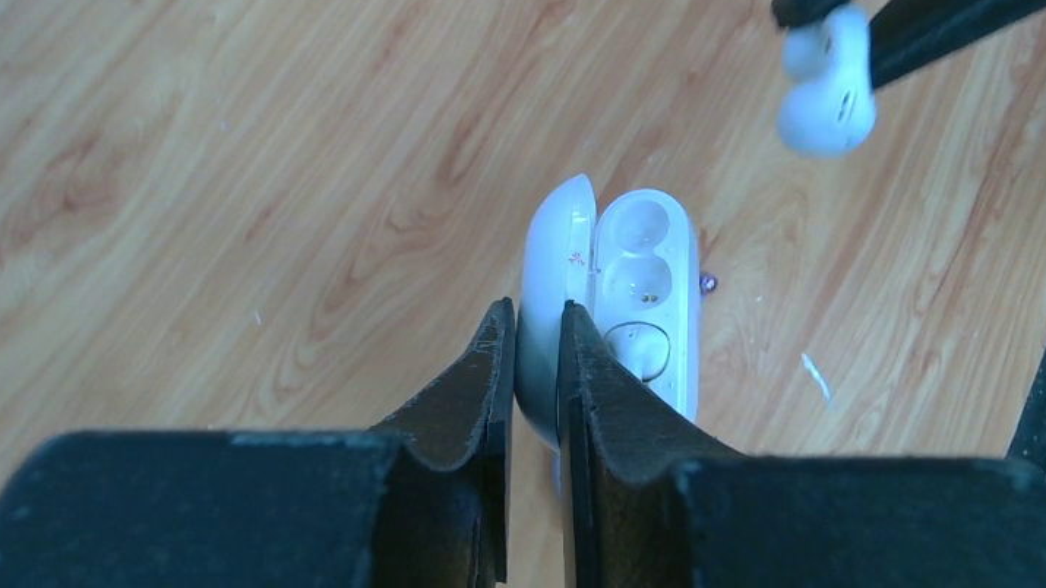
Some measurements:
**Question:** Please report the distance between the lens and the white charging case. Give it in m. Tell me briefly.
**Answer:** 0.149 m.

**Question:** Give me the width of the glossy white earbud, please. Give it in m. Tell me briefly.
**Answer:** Looks like 0.013 m.

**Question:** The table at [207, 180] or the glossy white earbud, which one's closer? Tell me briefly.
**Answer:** That's the glossy white earbud.

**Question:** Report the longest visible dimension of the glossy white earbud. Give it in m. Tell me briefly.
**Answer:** 0.025 m, roughly.

